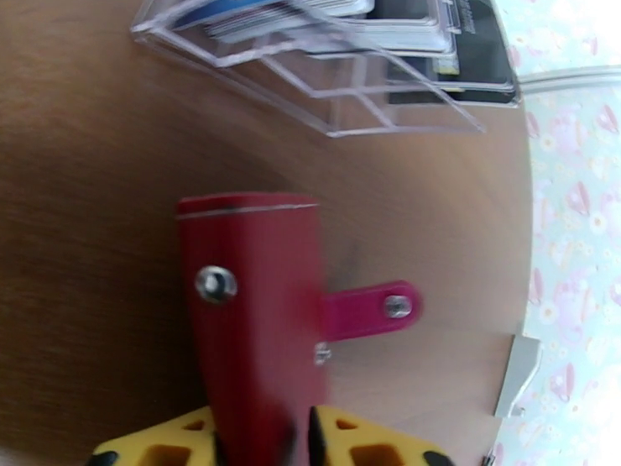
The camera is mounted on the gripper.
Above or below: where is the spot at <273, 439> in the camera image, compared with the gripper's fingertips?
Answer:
below
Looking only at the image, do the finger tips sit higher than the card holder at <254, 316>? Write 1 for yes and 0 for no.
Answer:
0
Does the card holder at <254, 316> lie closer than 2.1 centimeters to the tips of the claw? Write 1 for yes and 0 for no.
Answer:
0
